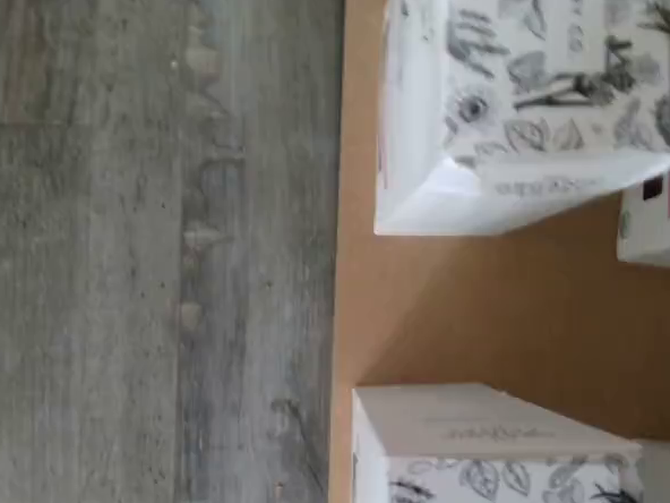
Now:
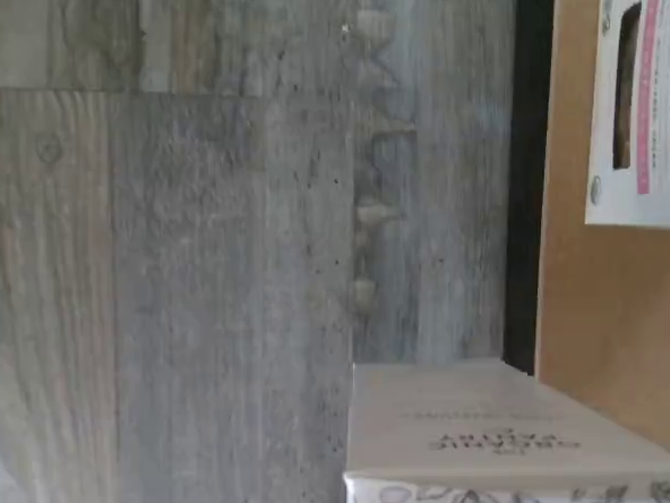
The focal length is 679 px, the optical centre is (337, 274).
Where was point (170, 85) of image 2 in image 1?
[1, 116]
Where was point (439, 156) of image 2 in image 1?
[266, 183]
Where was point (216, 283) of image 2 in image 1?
[37, 306]
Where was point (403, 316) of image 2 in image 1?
[230, 340]
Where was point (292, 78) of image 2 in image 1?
[120, 109]
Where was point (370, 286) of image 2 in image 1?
[197, 309]
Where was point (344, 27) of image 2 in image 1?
[173, 64]
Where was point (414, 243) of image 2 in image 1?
[242, 266]
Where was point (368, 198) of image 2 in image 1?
[195, 222]
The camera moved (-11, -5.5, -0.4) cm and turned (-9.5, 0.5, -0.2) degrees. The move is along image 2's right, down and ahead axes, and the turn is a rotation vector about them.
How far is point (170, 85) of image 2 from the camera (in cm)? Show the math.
Match in image 1: (1, 116)
Lens distortion: small
With the camera's turn undone = (1, 116) rotated by (9.5, -0.5, 0.2) degrees = (-24, -11)
Disparity in x = -24 - 170 = -194 px
Pixels from centre = -24 - 337 = -361 px
Depth = (focal length * move right - pixels from centre * move ahead) / disparity = (679 * (-11) - (-361) * (-0.4)) / (-194) = (-7469 - 144.4) / (-194) = -7613.4 / (-194) = 39.2 cm
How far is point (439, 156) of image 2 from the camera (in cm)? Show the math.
Match in image 1: (266, 183)
Lens distortion: small
With the camera's turn undone = (266, 183) rotated by (9.5, -0.5, 0.2) degrees = (258, 64)
Disparity in x = 258 - 439 = -181 px
Pixels from centre = 258 - 337 = -79 px
Depth = (focal length * move right - pixels from centre * move ahead) / disparity = (679 * (-11) - (-79) * (-0.4)) / (-181) = (-7469 - 31.6) / (-181) = -7500.6 / (-181) = 41.4 cm
